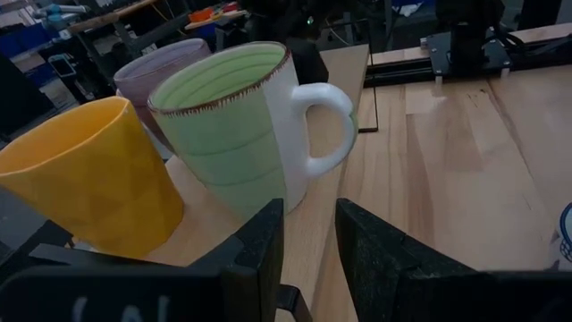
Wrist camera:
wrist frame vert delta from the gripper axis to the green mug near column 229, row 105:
1.3 inches up
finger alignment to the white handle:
0.3 inches to the right; 1.5 inches up
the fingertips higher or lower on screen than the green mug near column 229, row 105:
Lower
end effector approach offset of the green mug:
1.7 inches
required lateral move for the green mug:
Left
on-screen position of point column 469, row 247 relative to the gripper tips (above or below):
Below
